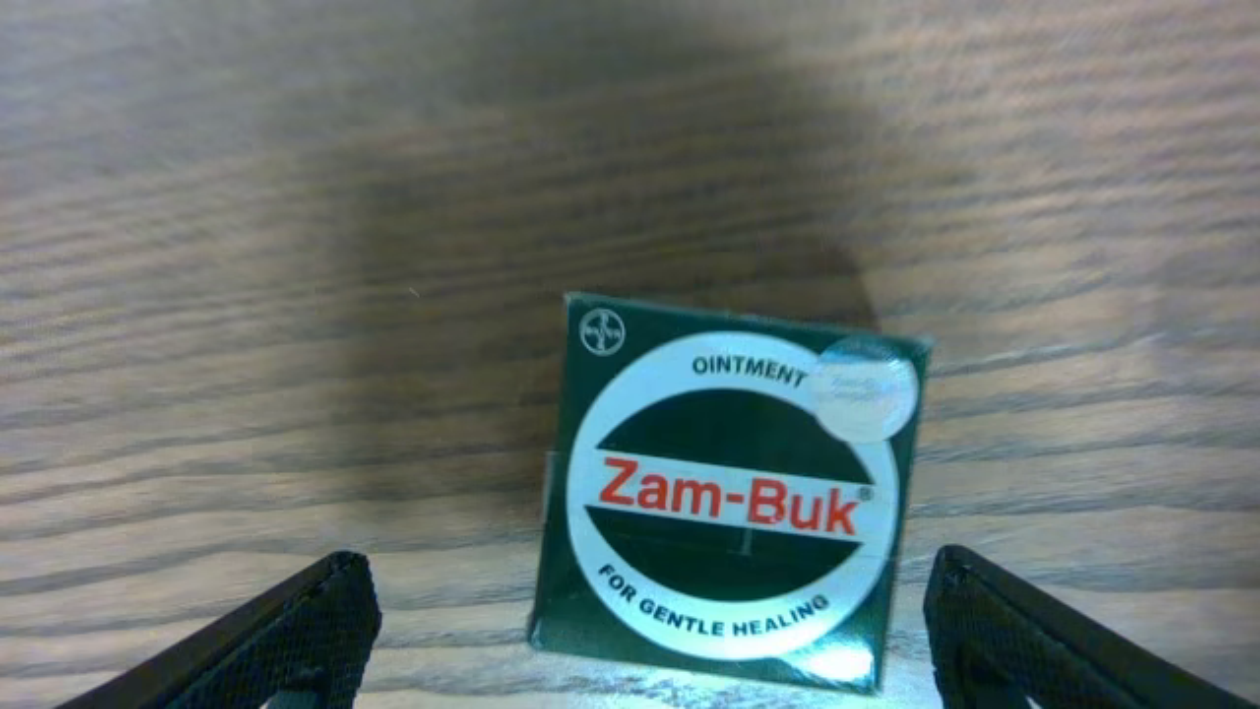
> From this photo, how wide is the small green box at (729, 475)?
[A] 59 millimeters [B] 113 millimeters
[A] 59 millimeters
